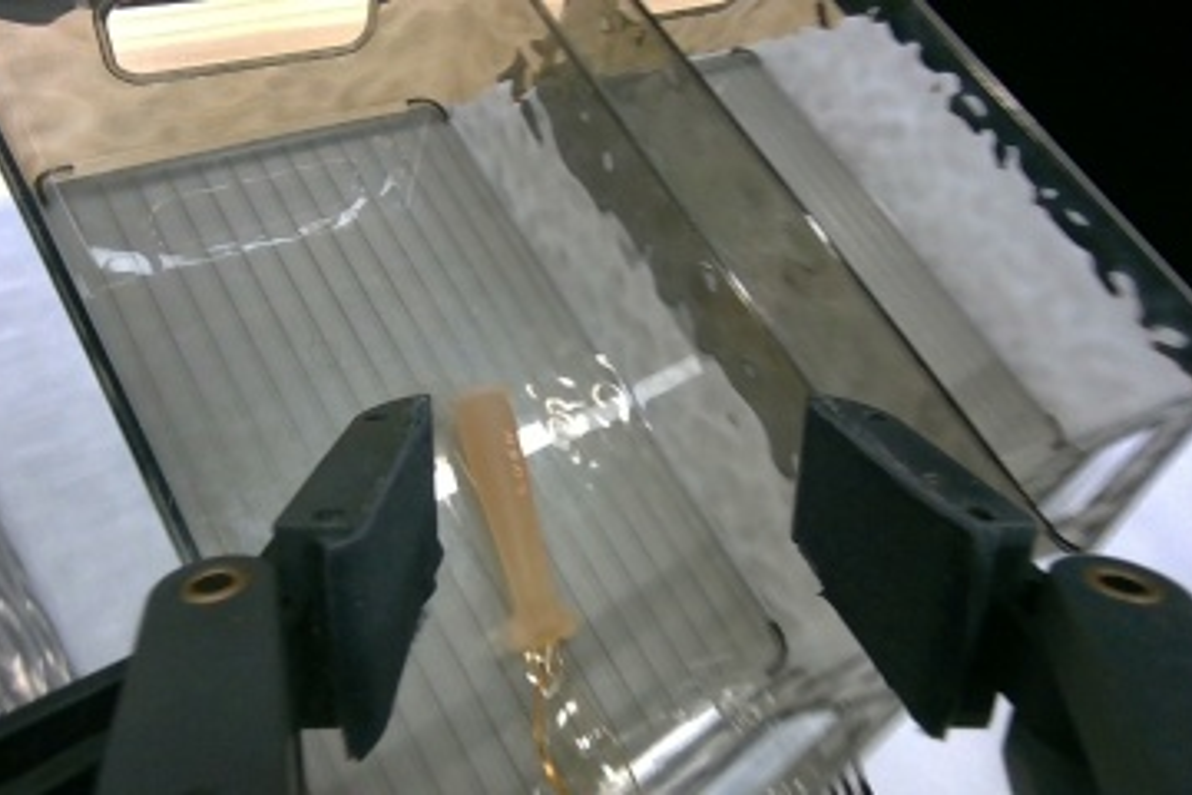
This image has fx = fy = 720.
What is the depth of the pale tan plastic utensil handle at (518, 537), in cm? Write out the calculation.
True size ≈ 8.0 cm
Opposite edges: (483, 393), (545, 644)
Size in the image = √((545 − 483)² + (644 − 393)²) = 259 px
Distance from the camera = focal length × true size / size in the image = 720 × 8.0 / 259 = 22.2 cm
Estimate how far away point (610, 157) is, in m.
0.225
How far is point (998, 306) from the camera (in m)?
0.335
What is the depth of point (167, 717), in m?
0.048
